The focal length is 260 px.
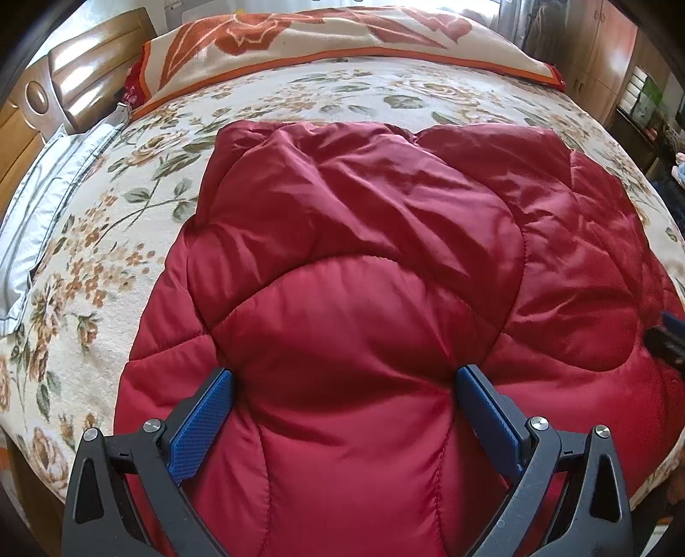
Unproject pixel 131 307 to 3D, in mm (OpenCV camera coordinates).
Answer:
(-225, 19, 216)

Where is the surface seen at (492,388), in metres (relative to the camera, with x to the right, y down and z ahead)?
(0.058, 0.039, 0.087)

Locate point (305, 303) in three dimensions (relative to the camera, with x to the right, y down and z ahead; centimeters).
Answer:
(-1.6, 0.6, 11.3)

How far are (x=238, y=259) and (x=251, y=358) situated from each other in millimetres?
50

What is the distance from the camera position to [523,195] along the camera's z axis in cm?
14.4

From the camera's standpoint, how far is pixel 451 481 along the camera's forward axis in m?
0.087

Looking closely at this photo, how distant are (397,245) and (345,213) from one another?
0.031m

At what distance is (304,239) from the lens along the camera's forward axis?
0.414 feet

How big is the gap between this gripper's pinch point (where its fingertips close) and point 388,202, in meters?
0.083

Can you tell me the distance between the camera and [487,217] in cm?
13.4

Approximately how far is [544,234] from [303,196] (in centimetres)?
14.6

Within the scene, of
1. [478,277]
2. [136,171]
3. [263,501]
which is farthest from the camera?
[136,171]

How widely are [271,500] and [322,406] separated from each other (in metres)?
0.050

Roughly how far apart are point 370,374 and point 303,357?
2.8cm

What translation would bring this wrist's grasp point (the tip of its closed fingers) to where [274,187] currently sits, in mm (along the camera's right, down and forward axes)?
(-39, -92, 7)

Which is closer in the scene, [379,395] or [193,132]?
[379,395]

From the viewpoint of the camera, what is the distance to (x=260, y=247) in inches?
5.06

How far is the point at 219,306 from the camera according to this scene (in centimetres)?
12.2

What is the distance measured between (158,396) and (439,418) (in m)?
0.134

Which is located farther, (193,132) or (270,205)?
(193,132)

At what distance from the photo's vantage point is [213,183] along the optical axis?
6.38 inches

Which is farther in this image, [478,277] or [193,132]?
[193,132]

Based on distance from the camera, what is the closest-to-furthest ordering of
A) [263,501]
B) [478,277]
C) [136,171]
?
[263,501], [478,277], [136,171]

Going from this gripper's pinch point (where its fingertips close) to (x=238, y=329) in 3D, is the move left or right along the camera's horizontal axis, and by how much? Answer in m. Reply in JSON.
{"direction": "left", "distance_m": 0.048}

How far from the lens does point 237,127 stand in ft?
0.567

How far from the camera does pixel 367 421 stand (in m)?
0.101

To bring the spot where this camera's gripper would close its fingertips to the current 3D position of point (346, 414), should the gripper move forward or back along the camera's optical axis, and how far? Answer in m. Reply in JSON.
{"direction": "back", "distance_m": 0.027}
